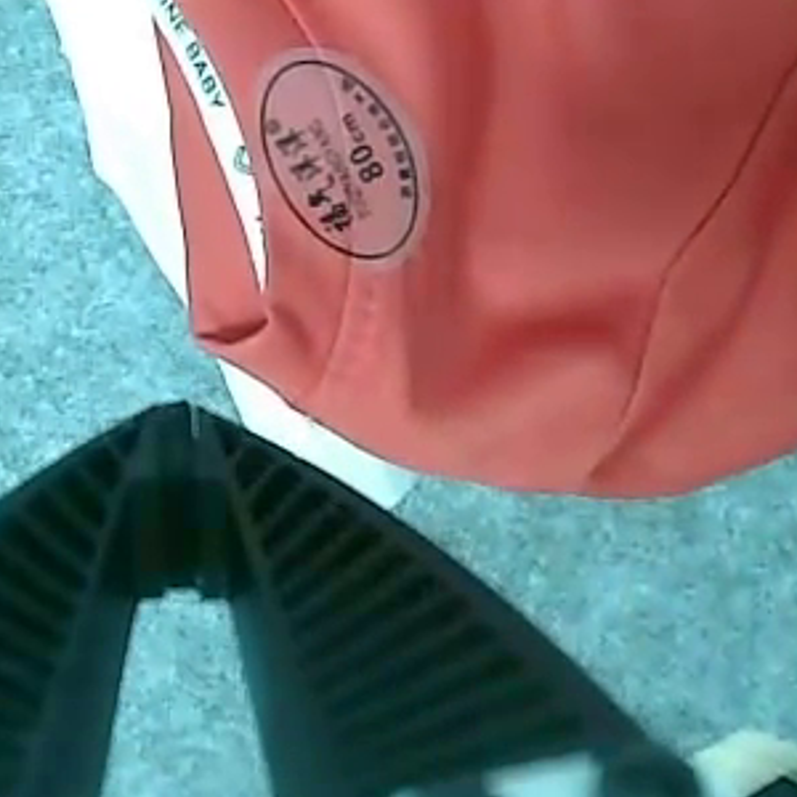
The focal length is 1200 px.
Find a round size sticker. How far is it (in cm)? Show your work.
Position in the image: (336, 144)
Edge pixels: (299, 55), (384, 258)
Span in the image = √((384 − 299)² + (258 − 55)²) = 220 px
Real span ≈ 3.5 cm
Depth = focal length × real span / span in the image = 1200 × 3.5 / 220 = 19.1 cm
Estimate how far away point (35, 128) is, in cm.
25.6
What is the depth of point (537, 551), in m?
0.25
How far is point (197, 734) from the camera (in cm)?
26.6
